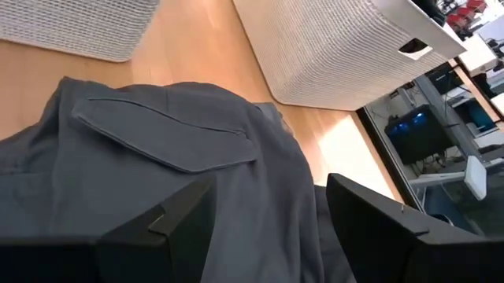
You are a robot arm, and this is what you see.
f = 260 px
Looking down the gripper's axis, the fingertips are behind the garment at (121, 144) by six centimetres.
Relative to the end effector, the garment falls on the left.
